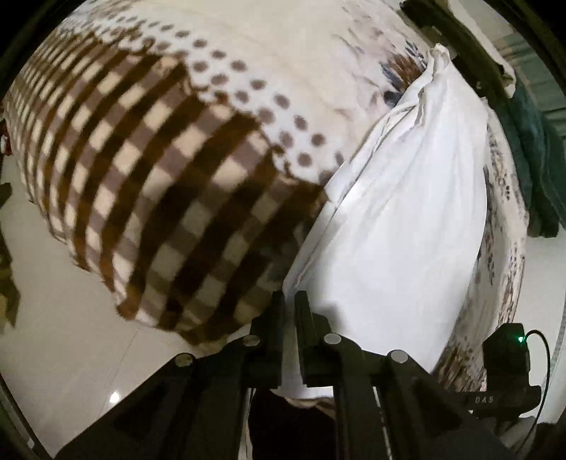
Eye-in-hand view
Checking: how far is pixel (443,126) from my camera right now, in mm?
140mm
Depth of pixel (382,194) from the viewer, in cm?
14.0cm
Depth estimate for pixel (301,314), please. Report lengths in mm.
96mm
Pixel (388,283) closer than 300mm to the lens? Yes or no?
yes
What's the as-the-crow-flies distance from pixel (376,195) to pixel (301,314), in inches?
3.8in
